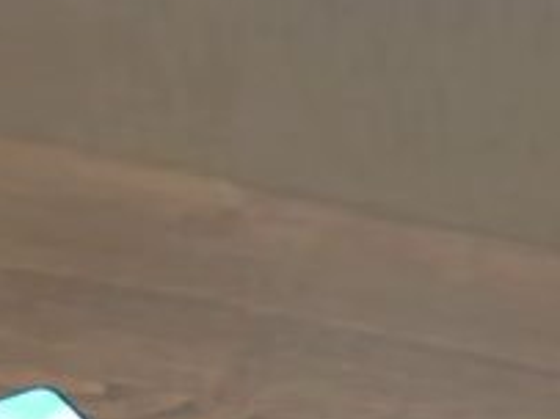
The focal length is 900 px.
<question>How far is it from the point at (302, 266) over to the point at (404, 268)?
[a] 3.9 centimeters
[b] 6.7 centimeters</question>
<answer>[b] 6.7 centimeters</answer>
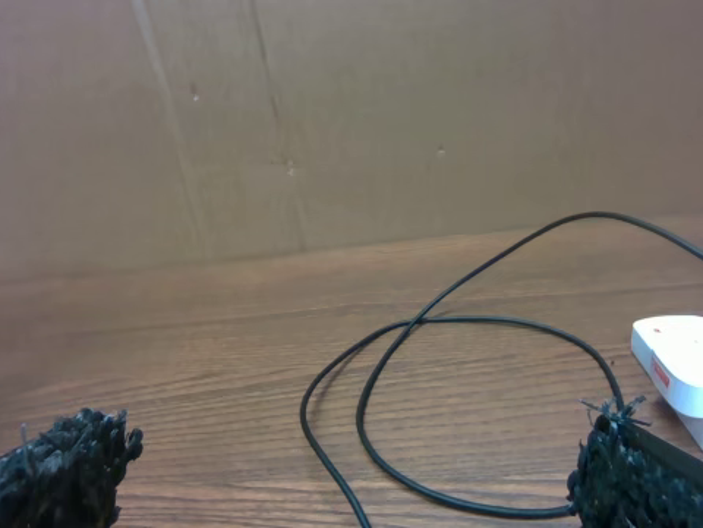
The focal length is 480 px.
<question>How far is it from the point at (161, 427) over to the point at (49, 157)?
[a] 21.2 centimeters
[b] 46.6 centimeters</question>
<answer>[b] 46.6 centimeters</answer>
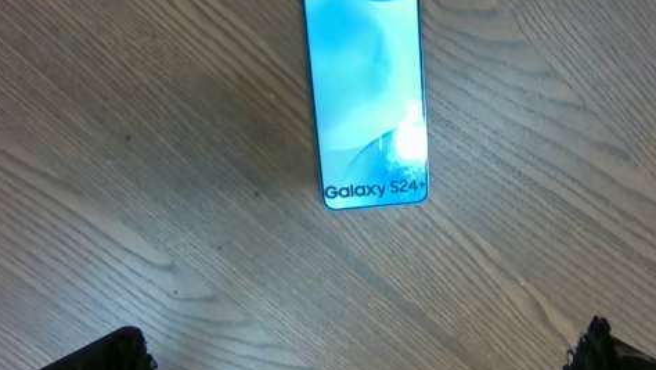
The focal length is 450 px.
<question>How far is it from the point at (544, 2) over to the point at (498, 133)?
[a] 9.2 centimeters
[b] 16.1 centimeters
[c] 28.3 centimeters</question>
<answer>[a] 9.2 centimeters</answer>
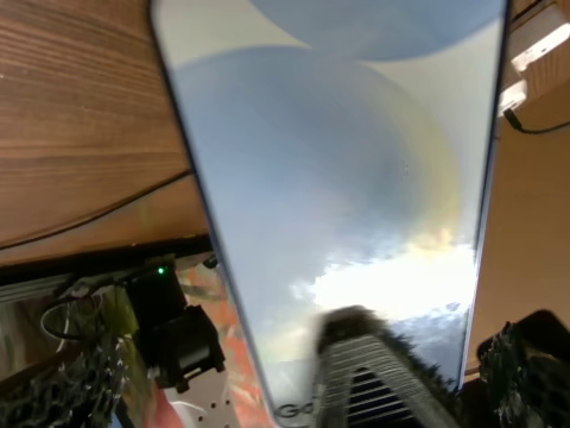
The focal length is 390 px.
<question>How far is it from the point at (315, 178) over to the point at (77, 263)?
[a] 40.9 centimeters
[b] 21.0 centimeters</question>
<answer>[a] 40.9 centimeters</answer>
